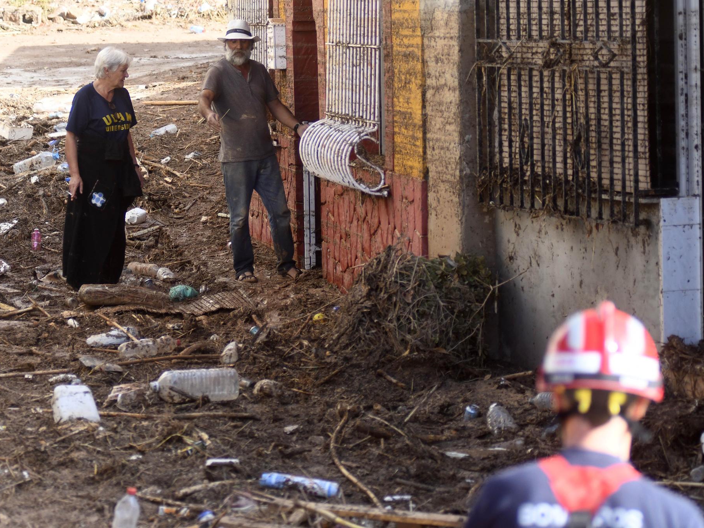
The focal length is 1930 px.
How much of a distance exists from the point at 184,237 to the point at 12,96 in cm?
1172

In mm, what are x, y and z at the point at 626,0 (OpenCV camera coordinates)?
(1373, -1317, 9638)

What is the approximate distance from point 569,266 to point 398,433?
188 cm

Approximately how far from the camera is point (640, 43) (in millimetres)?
9521

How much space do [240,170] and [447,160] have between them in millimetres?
4980

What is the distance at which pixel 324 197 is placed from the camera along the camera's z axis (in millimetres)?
17469

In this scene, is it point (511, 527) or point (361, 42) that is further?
point (361, 42)

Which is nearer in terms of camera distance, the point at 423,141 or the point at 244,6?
the point at 423,141

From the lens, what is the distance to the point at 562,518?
3576 millimetres

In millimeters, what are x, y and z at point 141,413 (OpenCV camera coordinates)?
(-1179, 841, 10822)

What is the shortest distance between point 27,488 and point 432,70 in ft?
16.7

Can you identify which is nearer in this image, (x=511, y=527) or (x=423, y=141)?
(x=511, y=527)

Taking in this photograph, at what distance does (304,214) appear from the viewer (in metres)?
18.9

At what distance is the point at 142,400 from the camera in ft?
36.9

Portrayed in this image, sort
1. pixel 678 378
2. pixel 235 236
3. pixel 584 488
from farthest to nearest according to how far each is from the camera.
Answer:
pixel 235 236 → pixel 678 378 → pixel 584 488

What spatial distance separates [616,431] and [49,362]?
9.64 m

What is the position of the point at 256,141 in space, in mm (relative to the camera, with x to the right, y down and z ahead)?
(-860, -1104, 17376)

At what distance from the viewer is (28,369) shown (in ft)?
41.8

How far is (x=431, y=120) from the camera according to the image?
1309 centimetres

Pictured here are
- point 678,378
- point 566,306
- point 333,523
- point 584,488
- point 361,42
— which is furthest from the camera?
point 361,42

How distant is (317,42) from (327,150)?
1.64m

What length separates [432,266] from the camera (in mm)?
12046

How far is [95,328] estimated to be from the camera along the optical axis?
15.1m
